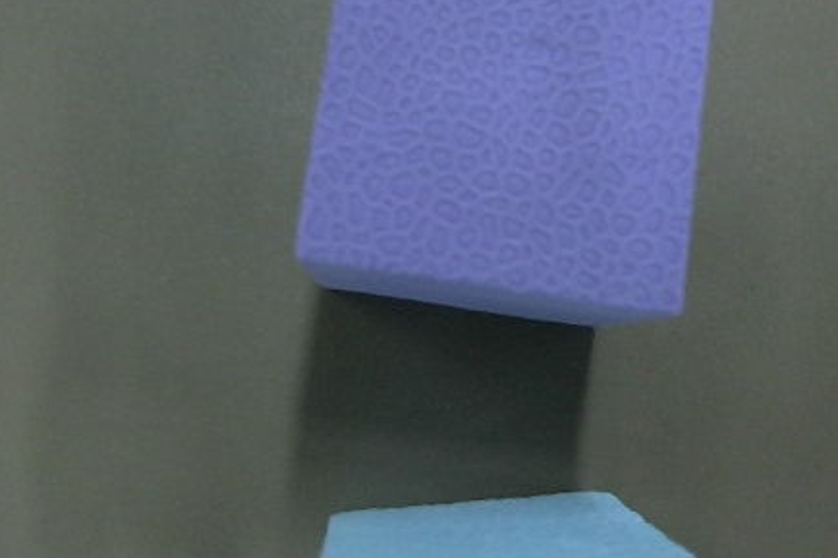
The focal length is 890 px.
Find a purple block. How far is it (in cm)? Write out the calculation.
Location: (514, 153)
Opposite edges: (324, 87), (700, 143)
Size in pixels = sqrt((700 - 324)^2 + (143 - 87)^2) = 380 px
Physical size: about 6.0 cm
Distance = focal length * physical size / size in pixels = 890 * 6.0 / 380 = 14.1 cm
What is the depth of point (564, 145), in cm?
13.9
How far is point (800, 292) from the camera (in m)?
0.20
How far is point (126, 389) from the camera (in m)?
0.19
